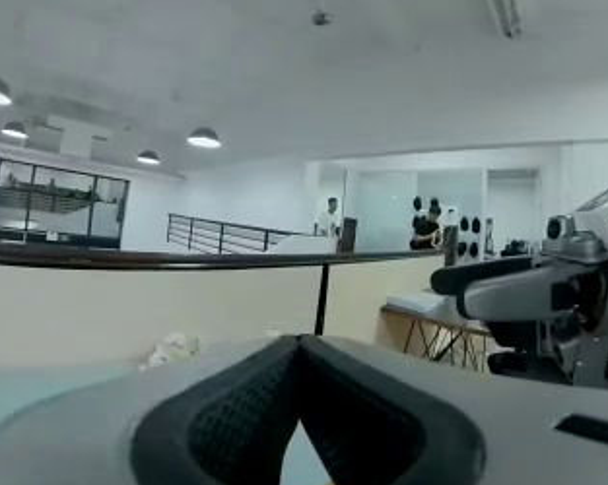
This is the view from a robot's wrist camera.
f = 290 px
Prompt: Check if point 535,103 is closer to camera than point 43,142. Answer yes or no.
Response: Yes.

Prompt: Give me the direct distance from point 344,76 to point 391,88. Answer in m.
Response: Straight line: 0.80 m.

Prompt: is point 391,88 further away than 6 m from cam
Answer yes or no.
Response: No.

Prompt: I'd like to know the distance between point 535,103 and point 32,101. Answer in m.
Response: About 8.05 m.

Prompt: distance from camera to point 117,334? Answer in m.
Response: It's roughly 0.66 m from the lens.

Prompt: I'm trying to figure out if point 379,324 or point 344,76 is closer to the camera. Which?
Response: It's point 379,324.

